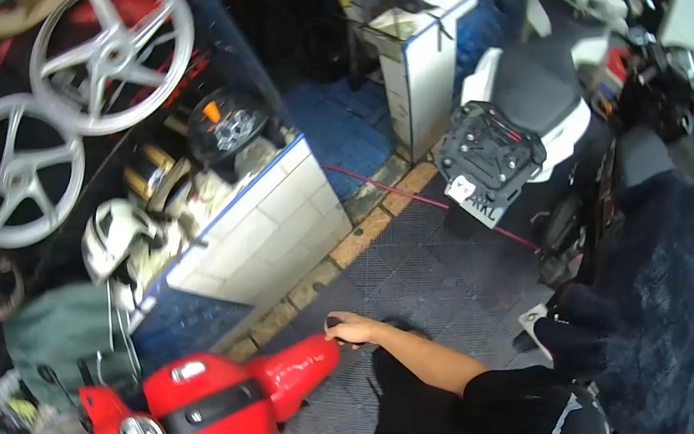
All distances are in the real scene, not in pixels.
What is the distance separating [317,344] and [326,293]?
0.58 m

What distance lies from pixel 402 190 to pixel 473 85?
89.6cm

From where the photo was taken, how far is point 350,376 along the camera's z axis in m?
1.40

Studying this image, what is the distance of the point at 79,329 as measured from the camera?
654 millimetres

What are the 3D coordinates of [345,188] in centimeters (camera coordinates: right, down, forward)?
(-0.8, -16.4, 179.5)

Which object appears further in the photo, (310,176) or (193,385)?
(310,176)

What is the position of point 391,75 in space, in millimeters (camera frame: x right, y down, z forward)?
(197, -574, 1155)

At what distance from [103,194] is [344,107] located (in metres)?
1.61

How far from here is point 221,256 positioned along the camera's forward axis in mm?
979

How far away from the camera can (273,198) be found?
96.3 centimetres

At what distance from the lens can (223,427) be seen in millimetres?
662

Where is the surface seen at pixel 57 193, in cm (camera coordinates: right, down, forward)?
(-70.6, -7.3, 51.0)

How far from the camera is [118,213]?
27.81 inches

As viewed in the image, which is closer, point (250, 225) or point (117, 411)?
point (117, 411)

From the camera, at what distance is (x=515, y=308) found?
4.441 ft

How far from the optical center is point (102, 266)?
645mm

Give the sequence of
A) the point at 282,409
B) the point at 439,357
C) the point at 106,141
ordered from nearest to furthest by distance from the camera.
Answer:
the point at 439,357 < the point at 106,141 < the point at 282,409

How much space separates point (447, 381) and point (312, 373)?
73.0 centimetres

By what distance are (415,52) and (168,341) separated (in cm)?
163.4

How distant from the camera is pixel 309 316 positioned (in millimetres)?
1565

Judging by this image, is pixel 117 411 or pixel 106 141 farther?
pixel 106 141

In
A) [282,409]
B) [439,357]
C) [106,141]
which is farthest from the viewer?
[282,409]

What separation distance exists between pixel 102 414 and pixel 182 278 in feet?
1.72
